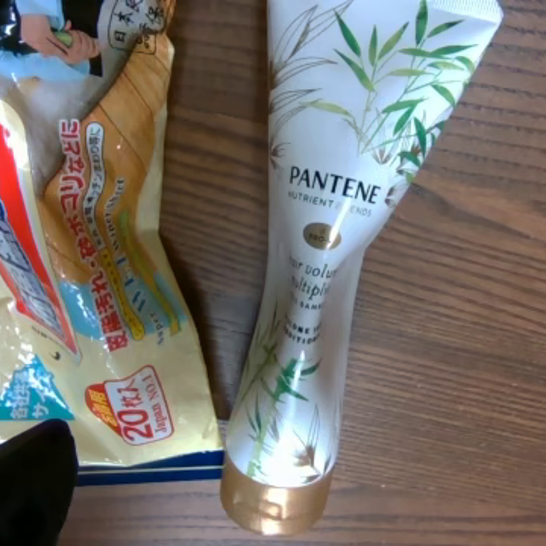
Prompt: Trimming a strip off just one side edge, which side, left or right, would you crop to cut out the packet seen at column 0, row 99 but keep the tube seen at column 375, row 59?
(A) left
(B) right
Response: (A)

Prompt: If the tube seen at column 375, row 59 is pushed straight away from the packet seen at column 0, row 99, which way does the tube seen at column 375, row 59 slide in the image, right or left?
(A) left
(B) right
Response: (B)

